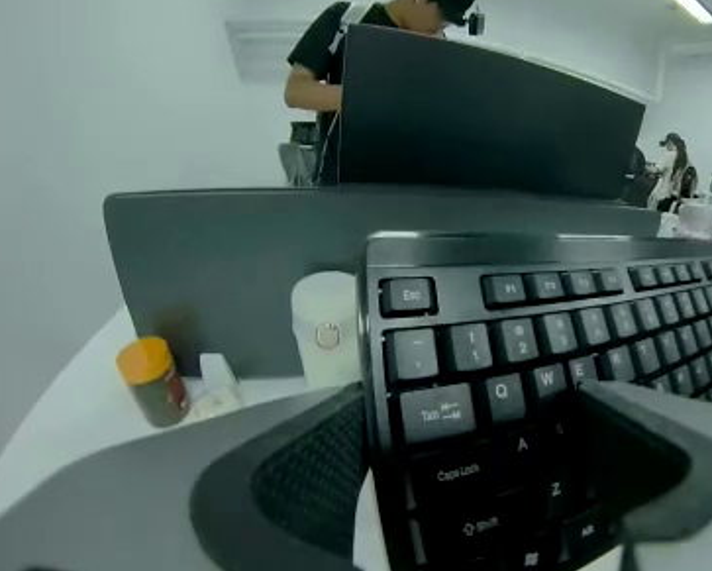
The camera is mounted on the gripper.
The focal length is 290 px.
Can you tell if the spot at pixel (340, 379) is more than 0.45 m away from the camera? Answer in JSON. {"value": false}
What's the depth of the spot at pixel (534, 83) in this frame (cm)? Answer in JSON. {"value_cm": 34.1}
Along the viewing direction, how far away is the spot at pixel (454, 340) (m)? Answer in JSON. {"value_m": 0.100}
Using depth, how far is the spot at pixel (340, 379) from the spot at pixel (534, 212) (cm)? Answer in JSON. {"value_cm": 30.0}
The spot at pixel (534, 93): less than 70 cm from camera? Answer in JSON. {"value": true}
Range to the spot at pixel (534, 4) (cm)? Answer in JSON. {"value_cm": 180.5}
